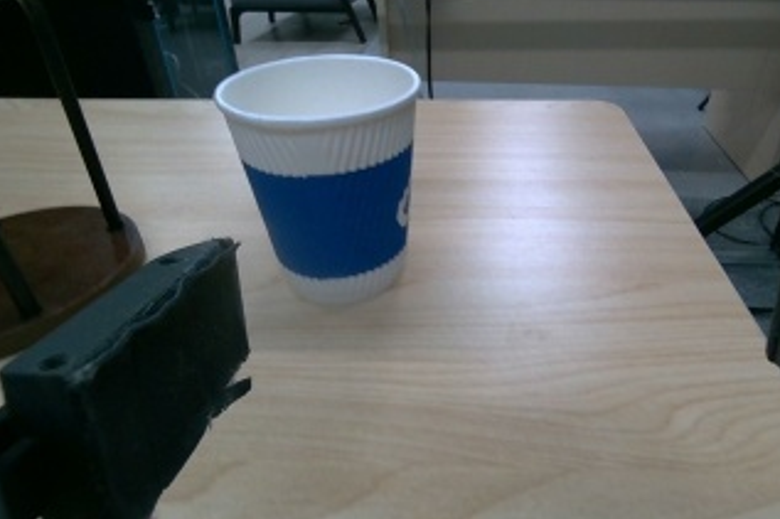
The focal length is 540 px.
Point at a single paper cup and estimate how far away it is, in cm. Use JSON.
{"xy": [323, 178], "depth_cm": 19.5}
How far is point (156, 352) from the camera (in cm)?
6.6
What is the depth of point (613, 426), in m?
0.186
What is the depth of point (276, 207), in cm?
20.8
